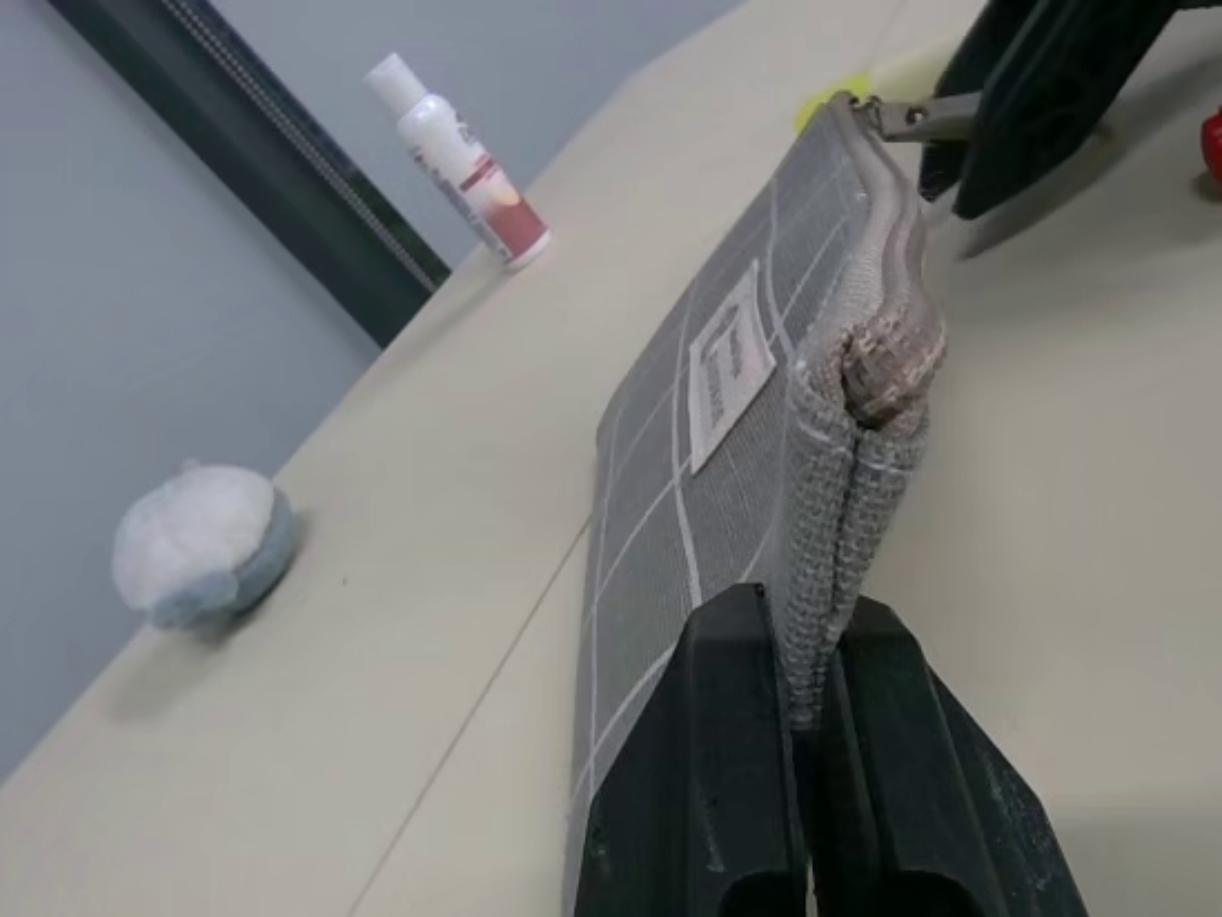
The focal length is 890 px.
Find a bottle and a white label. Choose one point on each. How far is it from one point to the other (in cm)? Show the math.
Bottle: at (435, 134), depth ≈ 51.9 cm
White label: at (731, 361), depth ≈ 18.4 cm
Gap in the image plane ≈ 26.1 cm
Depth gap = 51.9 − 18.4 = 33.5 cm
Straight-line distance = √(gap in the image plane² + depth gap²) = √(26.1² + 33.5²) = 42.5 cm
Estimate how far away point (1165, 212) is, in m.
0.200
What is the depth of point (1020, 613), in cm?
14.7
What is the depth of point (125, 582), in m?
0.384
